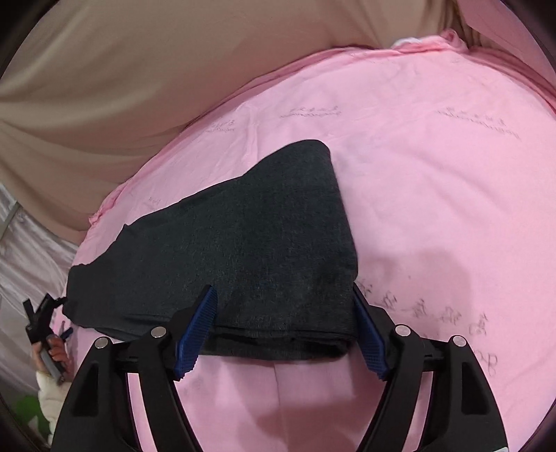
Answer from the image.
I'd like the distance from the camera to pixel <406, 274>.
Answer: 11.2 cm
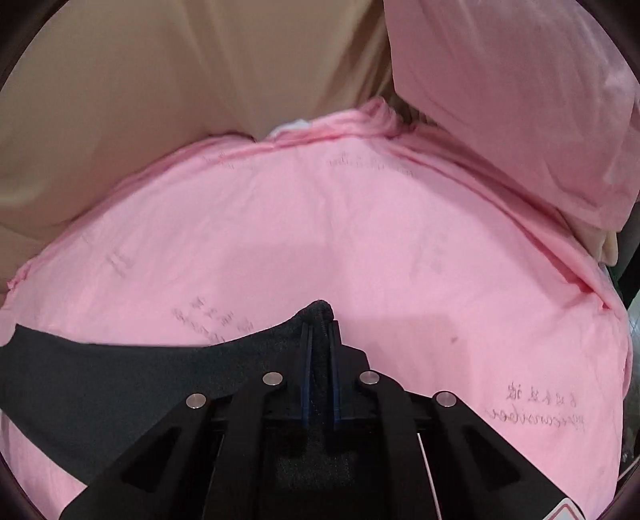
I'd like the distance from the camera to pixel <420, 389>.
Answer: 12.3 cm
